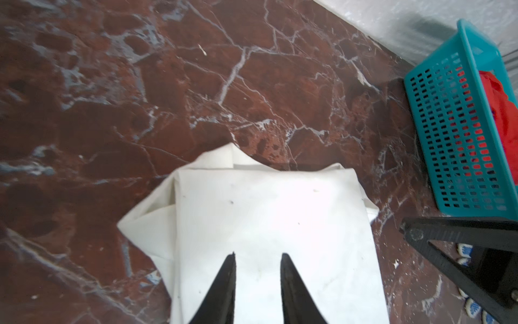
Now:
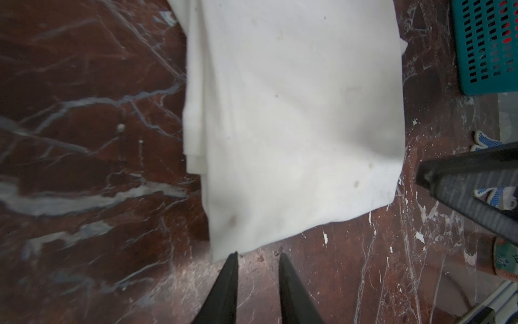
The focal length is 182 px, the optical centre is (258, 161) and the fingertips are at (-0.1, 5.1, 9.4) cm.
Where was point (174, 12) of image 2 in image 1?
[159, 270]
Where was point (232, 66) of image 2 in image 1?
out of view
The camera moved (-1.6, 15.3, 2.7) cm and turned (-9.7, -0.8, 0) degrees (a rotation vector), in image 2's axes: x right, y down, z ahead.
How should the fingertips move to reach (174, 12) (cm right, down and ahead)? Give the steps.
Same point in image 1: (159, 270)
Lens distortion: small
With the camera's turn undone = (159, 270) rotated by (9.7, 0.8, 0) degrees = (170, 231)
Shift in y = 231 - 12 = 219 px
Pixels from centre = 231 - 161 = 70 px
Depth = (focal length * move down - pixels from centre * move ahead) / shift = (182 * 15.3 - 70 * 2.7) / 219 = (2784.6 - 189) / 219 = 2595.6 / 219 = 11.9 cm
Right of the camera ≈ -5.4 cm
Down from the camera ≈ -9.1 cm
Offset = (right, down, depth) - fingertips = (-5.4, -9.1, 11.9) - (-0.1, 5.1, 9.4) = (-5.3, -14.2, 2.5) cm
Between the fingers? no
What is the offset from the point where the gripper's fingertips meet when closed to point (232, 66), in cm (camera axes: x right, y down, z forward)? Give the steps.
Same point in image 1: out of view, so can't triangulate
Depth by eye ≈ 11.4 cm
Right of the camera ≈ -1.6 cm
Down from the camera ≈ -5.6 cm
Offset = (right, down, depth) - fingertips = (-1.6, -5.6, 11.4) - (-0.1, 5.1, 9.4) = (-1.5, -10.7, 2.0) cm
Between the fingers? no
